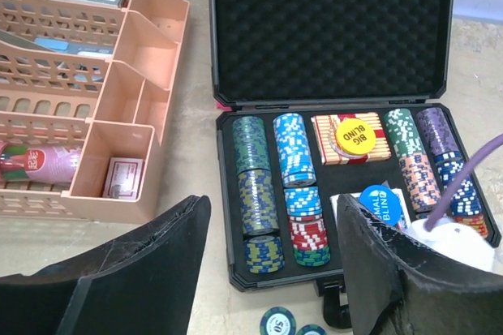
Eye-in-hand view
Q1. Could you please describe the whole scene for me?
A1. An open black case holding rows of colourful poker chips, along with big blind and small blind buttons, lies on a pale surface. To its left is a peach-coloured plastic organiser with compartments holding a few items, including a pink bottle or tube. Two dark gripper fingers reach in from the bottom, with a couple of loose chips between them and a white and purple object at the right edge.

Q2. How much further along its pointing direction must the tool tip go to reach the level of the point @ x=330, y=27?
A2. 34.7 cm

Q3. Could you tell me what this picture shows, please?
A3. It shows a gripper's view of an open black case of poker chips next to a peach-coloured plastic basket with compartments.

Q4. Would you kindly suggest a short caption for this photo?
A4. Open poker chip set beside a plastic organiser

Q5. right of the claw: the point @ x=330, y=27? Yes or no?
A5. yes

